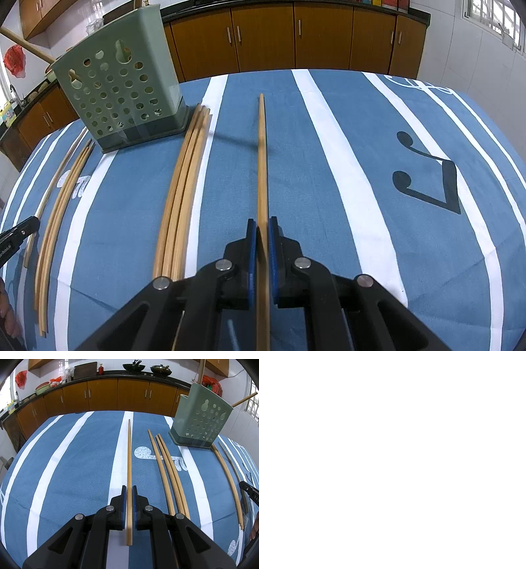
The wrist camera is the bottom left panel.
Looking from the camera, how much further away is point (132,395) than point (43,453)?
Looks like 0.869 metres.
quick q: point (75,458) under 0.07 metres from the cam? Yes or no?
no
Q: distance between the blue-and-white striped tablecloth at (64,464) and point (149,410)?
Around 1.328 metres.
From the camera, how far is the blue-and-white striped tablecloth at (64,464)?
Looks like 0.150 metres.
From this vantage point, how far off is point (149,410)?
About 1.190 metres.
